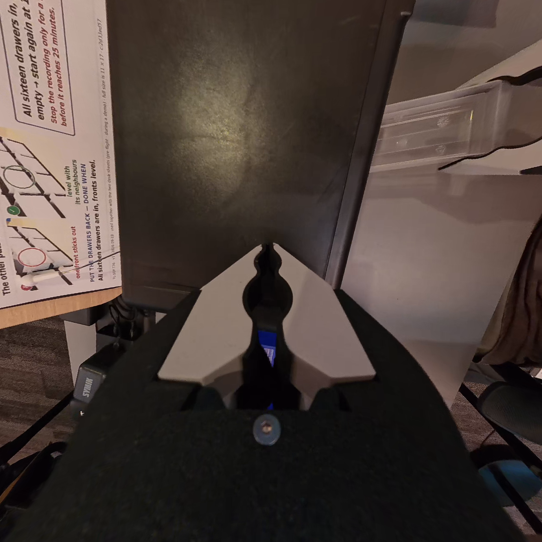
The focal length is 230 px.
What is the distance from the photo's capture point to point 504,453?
1.216m

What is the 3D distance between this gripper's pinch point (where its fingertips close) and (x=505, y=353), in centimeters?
58.5

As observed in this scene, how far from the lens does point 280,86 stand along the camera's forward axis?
12.7 cm

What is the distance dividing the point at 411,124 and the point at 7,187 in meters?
0.366

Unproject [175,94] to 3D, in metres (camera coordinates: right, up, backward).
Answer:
(-0.055, 0.102, -0.132)

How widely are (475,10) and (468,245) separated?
29.0 centimetres

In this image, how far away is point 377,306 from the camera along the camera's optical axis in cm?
38.8

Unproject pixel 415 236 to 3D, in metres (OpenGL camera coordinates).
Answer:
(0.223, 0.054, -0.351)

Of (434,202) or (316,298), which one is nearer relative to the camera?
(316,298)

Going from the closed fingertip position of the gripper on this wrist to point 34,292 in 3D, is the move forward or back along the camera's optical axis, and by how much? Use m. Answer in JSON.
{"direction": "forward", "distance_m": 0.048}

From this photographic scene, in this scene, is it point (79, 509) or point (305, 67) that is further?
point (305, 67)

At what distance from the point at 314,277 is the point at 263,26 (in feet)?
0.442

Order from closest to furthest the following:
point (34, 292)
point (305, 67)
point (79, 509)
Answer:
point (79, 509), point (305, 67), point (34, 292)

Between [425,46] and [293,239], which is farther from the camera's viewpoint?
[425,46]

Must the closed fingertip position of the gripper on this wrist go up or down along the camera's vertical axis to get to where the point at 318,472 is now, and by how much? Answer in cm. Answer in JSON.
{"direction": "down", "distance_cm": 5.3}

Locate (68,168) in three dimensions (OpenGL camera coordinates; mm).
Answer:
(-174, 88, -195)

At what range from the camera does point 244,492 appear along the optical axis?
0.041 meters

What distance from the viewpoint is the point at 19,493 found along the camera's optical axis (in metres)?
0.814

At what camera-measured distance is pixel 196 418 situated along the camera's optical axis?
51mm

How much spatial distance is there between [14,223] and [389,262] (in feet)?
1.431

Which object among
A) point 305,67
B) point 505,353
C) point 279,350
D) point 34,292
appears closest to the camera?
point 279,350

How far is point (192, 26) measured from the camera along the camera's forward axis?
12.2cm

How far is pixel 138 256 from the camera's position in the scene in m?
0.163

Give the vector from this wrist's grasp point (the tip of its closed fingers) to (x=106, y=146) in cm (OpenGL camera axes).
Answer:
(-15.2, 10.1, -5.8)

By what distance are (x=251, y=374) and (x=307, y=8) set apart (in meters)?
0.176

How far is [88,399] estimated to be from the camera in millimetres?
372

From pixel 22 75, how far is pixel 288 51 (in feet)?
0.633
